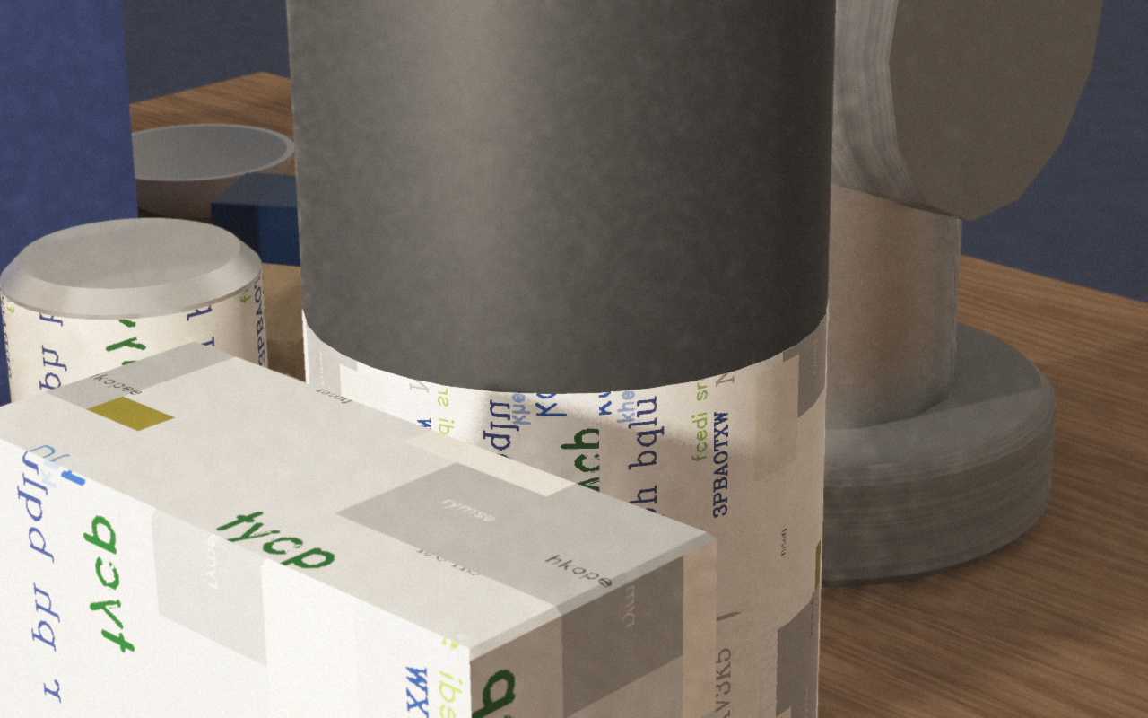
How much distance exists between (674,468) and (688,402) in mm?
11

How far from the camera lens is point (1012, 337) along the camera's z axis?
83.6 cm

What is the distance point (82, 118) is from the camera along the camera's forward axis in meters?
0.729

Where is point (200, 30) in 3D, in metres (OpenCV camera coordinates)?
(-0.758, -0.665, 5.067)

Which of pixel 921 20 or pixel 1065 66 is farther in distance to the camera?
pixel 1065 66

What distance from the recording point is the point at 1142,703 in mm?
603

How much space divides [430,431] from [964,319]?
22.75 inches

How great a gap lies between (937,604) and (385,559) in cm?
41.0

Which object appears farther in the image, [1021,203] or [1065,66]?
[1021,203]

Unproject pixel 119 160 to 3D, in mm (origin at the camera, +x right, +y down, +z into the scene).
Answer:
(-136, -59, 746)

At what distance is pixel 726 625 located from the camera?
1.320 ft

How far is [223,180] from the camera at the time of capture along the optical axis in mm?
943

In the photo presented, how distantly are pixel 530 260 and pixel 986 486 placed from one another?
31.8 centimetres

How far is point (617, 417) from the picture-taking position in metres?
0.381

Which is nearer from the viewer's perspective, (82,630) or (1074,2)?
(82,630)

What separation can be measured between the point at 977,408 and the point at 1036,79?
0.093 meters

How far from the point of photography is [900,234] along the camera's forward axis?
0.659m

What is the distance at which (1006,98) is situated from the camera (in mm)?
646

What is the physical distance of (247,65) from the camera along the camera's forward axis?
480.5 cm

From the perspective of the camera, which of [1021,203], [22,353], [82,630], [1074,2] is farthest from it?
[1021,203]

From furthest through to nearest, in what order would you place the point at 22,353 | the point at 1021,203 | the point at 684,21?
the point at 1021,203, the point at 22,353, the point at 684,21

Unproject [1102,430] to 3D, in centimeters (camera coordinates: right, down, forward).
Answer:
(16.1, 2.2, 76.1)

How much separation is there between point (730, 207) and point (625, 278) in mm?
20
